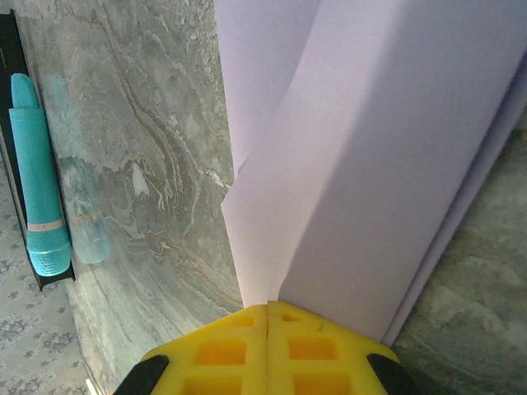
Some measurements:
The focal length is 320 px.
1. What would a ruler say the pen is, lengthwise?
0.240 m
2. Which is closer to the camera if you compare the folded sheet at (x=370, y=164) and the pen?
the folded sheet
